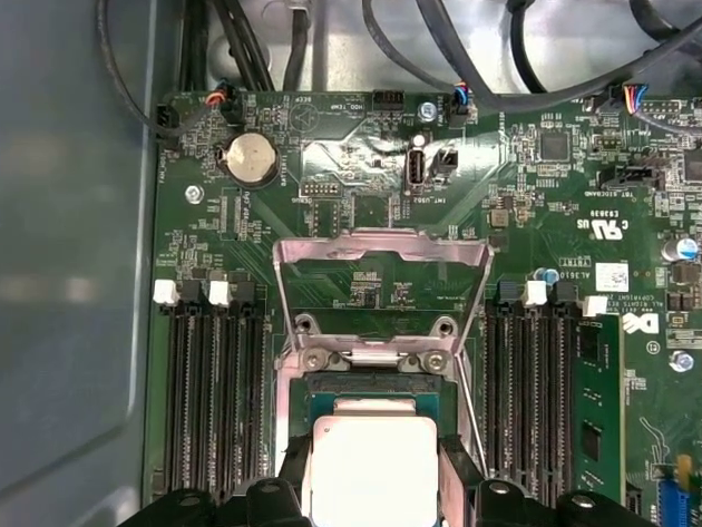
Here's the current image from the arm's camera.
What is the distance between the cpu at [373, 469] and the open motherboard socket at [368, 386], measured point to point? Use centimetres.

2.7 cm.

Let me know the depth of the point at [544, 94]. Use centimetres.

17.2 cm.

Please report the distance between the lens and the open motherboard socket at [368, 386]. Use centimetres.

15.7 cm.

